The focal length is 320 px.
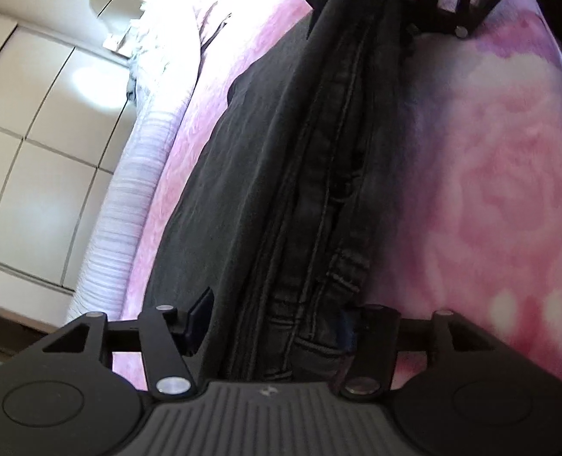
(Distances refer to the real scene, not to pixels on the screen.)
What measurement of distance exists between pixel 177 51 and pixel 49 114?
134.6 cm

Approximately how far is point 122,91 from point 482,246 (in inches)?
87.56

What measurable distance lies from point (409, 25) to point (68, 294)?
2059 mm

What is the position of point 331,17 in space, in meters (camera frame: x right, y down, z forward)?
(0.024, -0.095, 0.121)

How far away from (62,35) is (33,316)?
1865 millimetres

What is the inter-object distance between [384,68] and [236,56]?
56.0 cm

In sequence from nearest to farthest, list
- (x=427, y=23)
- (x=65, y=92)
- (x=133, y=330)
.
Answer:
(x=133, y=330)
(x=427, y=23)
(x=65, y=92)

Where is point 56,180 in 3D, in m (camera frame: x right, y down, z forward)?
(-1.372, -0.281, 1.590)

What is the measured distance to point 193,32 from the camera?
857 mm

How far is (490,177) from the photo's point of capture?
0.134 metres

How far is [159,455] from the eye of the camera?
41 mm

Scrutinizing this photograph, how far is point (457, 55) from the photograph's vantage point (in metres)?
0.158

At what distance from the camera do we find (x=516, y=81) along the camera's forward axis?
0.408 ft

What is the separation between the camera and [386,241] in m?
0.180

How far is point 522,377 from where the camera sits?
0.053 meters

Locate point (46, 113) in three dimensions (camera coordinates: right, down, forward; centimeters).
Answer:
(-148.4, -72.2, 152.4)

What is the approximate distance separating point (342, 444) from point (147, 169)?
815 mm

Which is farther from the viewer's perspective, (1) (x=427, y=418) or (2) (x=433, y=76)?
(2) (x=433, y=76)

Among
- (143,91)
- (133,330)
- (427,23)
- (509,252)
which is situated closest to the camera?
(133,330)

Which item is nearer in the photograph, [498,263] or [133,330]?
[133,330]

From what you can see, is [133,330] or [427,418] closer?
[427,418]

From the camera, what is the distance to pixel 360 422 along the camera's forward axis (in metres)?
0.051

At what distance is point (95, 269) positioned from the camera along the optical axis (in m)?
0.700
